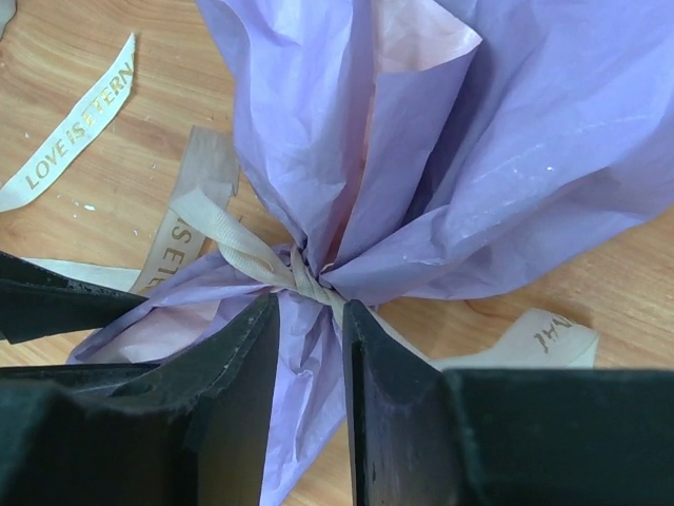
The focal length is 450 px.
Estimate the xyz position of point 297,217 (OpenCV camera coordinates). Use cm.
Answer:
(-1.3, -1.2, 14.7)

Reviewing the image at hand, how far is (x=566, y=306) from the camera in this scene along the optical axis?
0.19 m

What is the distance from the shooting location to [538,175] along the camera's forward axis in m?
0.13

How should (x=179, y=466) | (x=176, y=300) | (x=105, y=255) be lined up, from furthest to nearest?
1. (x=105, y=255)
2. (x=176, y=300)
3. (x=179, y=466)

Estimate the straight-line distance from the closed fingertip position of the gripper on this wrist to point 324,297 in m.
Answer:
0.009

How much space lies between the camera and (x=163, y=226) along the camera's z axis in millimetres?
253

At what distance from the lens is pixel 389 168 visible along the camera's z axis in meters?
0.15

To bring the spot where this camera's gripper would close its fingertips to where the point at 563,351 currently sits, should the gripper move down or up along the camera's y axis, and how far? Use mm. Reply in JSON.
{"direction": "down", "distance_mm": 24}

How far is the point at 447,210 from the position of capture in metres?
0.14

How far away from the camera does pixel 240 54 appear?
0.15 m

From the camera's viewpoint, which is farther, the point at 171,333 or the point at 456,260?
the point at 171,333

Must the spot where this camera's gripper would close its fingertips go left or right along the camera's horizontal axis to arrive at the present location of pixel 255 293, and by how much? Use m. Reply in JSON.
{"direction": "left", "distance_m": 0.022}

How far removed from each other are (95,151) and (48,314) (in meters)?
0.14

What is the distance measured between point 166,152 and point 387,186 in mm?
154

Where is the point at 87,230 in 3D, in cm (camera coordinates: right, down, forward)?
(-15.4, -1.4, 27.4)

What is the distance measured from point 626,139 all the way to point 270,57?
0.345 ft

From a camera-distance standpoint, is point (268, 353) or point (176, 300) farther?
point (176, 300)

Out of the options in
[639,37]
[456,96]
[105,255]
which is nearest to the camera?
[639,37]

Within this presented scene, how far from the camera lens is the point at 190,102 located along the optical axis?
24.4 centimetres

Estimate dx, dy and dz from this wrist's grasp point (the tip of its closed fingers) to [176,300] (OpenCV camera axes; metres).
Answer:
(-0.054, 0.002, 0.028)

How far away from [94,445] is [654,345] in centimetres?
20.6

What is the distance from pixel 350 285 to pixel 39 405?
121 millimetres

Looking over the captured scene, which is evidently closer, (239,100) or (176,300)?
(239,100)

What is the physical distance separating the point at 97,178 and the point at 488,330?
0.774 ft

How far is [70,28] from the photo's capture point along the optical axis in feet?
0.88

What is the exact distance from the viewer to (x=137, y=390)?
0.234 ft

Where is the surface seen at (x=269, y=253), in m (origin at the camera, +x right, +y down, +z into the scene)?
(-0.023, 0.000, 0.153)
